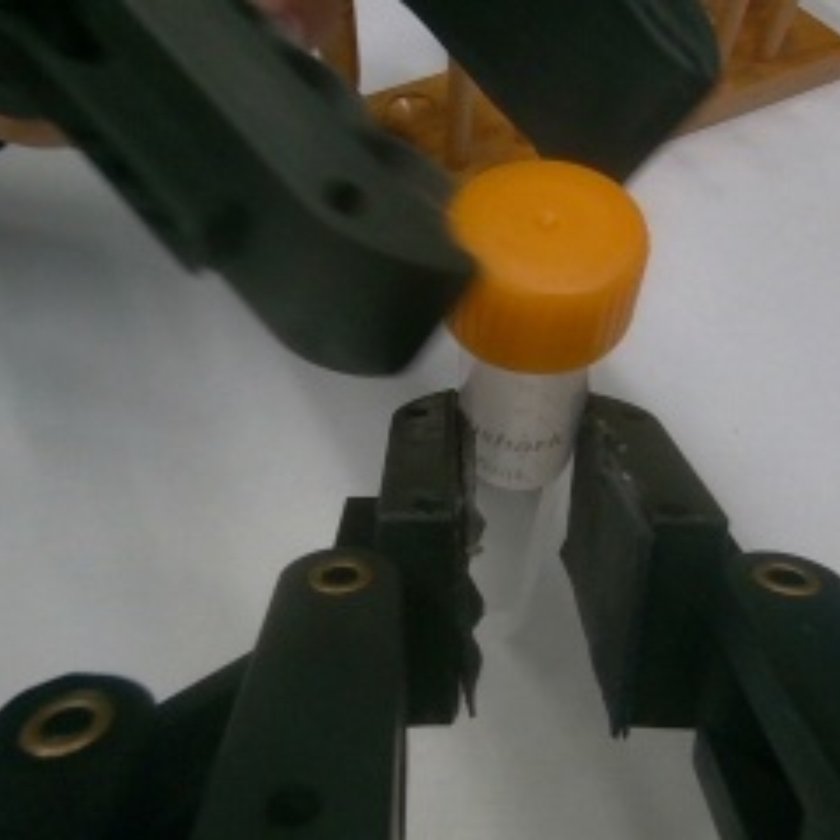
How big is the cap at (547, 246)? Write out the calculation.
Real size ≈ 2.4 cm
Endpoints: (547, 162), (547, 372)
Size in the image = 372 - 162 = 210 px
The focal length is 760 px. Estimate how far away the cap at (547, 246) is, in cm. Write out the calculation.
Distance = focal length · real size / size in the image = 760 · 2.4 / 210 = 8.7 cm
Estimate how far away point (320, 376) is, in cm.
24.7
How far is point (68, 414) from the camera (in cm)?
23.9
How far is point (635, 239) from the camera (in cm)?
8.0
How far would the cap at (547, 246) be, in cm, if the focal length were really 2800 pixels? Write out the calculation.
Distance = focal length · real size / size in the image = 2800 · 2.4 / 210 = 32.0 cm
